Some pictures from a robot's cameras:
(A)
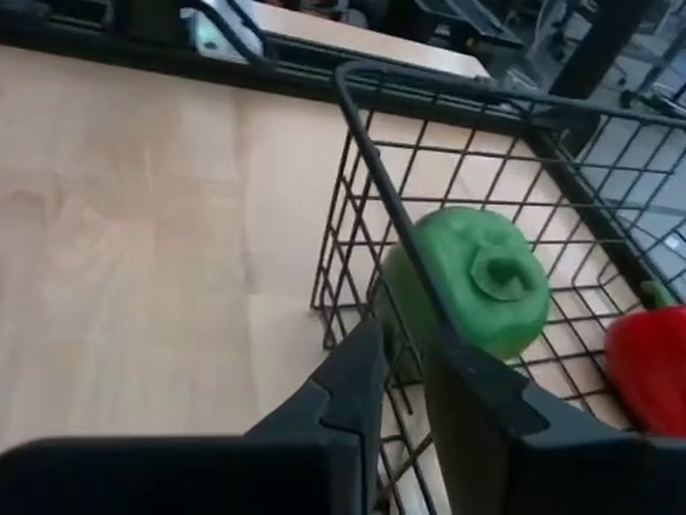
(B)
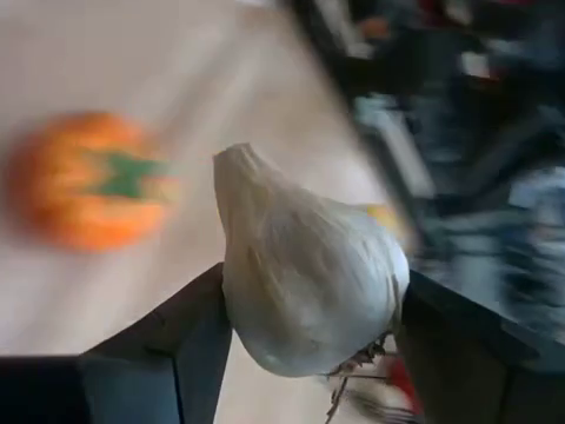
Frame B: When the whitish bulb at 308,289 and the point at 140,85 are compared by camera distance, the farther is the point at 140,85.
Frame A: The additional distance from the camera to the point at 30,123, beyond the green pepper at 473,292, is 9 cm.
